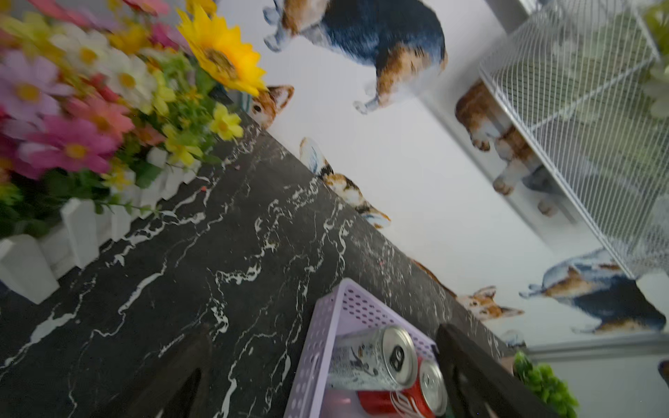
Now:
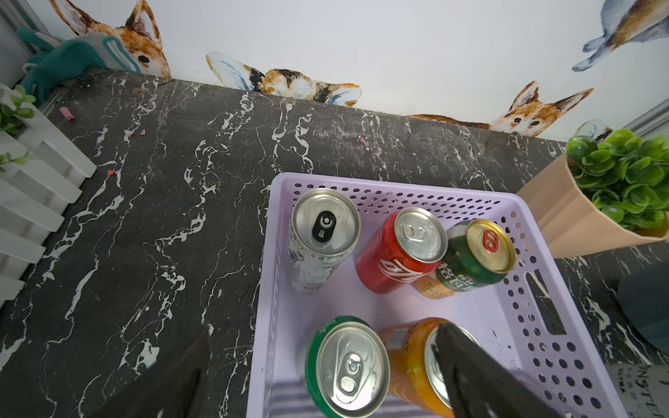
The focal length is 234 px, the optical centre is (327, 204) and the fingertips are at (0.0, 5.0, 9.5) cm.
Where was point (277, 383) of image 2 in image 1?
out of view
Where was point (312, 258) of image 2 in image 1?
[384, 380]
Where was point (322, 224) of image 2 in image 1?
[397, 356]
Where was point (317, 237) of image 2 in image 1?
[393, 365]
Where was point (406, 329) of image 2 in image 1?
out of view
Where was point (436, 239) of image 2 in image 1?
[439, 394]
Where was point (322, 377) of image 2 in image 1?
out of view
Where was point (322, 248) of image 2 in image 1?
[395, 376]
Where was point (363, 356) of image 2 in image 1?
out of view
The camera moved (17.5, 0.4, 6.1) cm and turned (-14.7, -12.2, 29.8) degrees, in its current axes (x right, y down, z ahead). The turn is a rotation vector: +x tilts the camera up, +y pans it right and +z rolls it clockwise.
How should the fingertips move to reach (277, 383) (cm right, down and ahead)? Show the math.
Match in image 1: out of view, so can't triangulate
Depth by eye ≈ 24.4 cm
Right of the camera ≈ -5.2 cm
Down from the camera ≈ 17.5 cm
From the fingertips = (right, down, depth) - fingertips = (-5.2, 17.5, 24.4) - (0.0, 5.0, 9.5) = (-5.2, 12.5, 14.9) cm
Would the fingertips close on that exact spot? no
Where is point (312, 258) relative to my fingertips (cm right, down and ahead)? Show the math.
Match in image 1: (384, 380)
Lens distortion: small
Without the rotation = (384, 380) rotated by (14.7, 12.2, -29.8) degrees = (494, 255)
Disparity in x = 494 - 312 = 182 px
Pixels from centre = 494 - 327 = 167 px
Depth = (focal length * move right - pixels from centre * move ahead) / disparity = (234 * 17.5 - 167 * 6.1) / 182 = (4095 - 1018.7) / 182 = 3076.3 / 182 = 16.9 cm
Right of the camera ≈ -1.1 cm
Down from the camera ≈ 3.7 cm
From the fingertips = (right, down, depth) - fingertips = (-1.1, 3.7, 16.9) - (0.0, 5.0, 9.5) = (-1.1, -1.3, 7.4) cm
Would the fingertips close on that exact spot? no
